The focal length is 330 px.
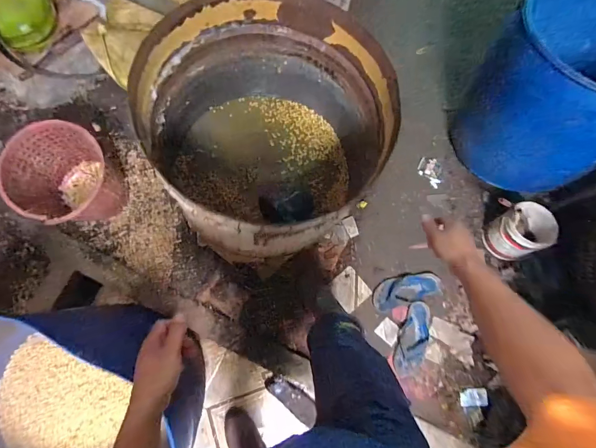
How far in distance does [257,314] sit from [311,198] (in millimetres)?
456

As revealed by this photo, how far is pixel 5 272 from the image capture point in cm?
111.7

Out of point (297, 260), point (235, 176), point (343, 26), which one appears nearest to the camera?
point (343, 26)

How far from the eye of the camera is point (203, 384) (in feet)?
4.088

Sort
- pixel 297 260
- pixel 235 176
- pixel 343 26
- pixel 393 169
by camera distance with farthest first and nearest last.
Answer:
1. pixel 393 169
2. pixel 297 260
3. pixel 235 176
4. pixel 343 26

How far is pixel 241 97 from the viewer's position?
46.06 inches

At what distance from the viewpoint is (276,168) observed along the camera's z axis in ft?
3.630

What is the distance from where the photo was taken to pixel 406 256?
1337 mm

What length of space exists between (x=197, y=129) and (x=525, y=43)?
1.211m

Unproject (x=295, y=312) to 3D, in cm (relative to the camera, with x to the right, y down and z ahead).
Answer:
(-0.9, 33.0, 122.9)

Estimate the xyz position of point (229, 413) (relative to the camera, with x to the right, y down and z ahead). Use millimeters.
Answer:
(-256, 709, 1239)

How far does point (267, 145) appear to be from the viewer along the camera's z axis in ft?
3.700

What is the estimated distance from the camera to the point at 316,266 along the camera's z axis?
49.91 inches

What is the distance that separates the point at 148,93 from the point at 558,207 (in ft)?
5.959

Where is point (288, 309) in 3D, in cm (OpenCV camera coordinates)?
(-3.6, 31.5, 122.5)

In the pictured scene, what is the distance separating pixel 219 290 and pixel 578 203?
1.605 metres

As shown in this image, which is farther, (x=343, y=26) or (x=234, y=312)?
(x=234, y=312)

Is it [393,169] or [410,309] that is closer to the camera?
[410,309]

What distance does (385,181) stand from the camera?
4.656 ft

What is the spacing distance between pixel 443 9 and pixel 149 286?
5.481 ft

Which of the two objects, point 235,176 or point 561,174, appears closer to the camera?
point 235,176

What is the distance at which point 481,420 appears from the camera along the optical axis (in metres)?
1.189

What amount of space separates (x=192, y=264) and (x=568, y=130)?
1.432m
